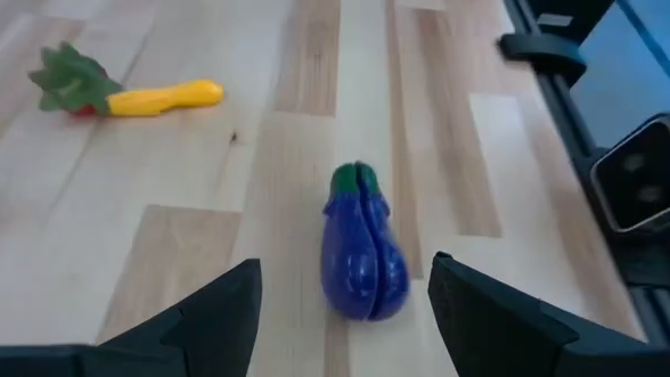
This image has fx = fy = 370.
Question: I need to center on the eggplant at (364,255). Shift left or right?
Answer: right

Question: The eggplant at (364,255) — how far ahead of the fingertips along the approach axis?
Answer: 2.6 centimetres

